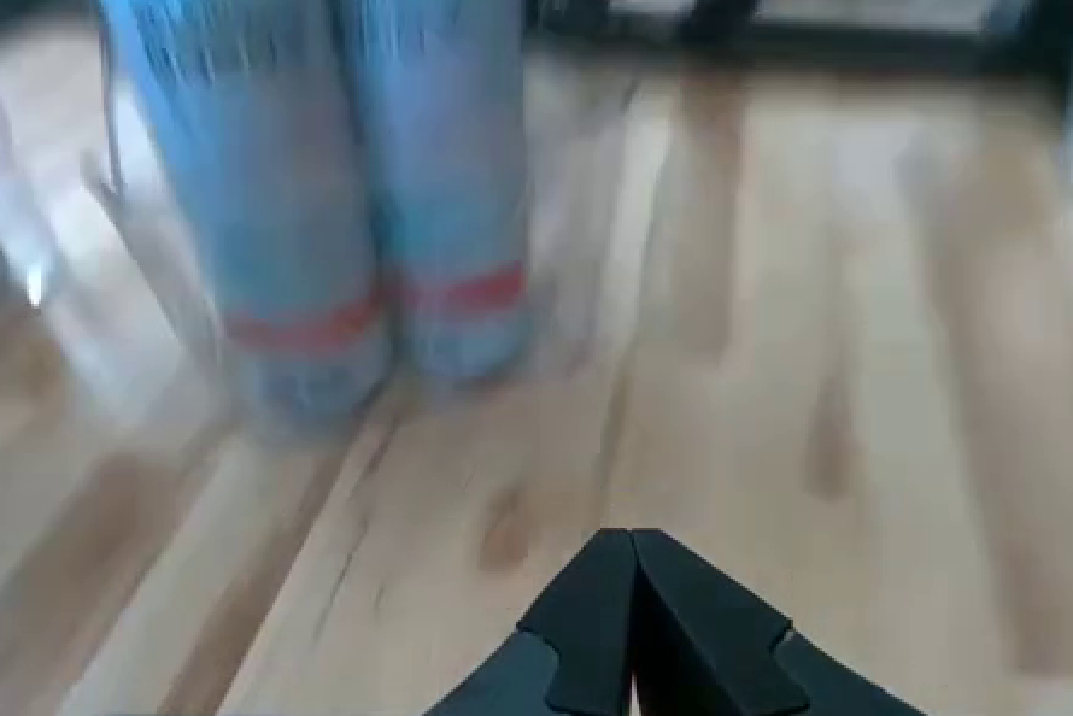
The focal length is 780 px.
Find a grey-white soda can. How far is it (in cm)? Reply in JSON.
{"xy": [227, 51], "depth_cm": 20.0}
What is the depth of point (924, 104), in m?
0.494
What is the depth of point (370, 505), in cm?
26.7
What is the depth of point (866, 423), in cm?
29.5
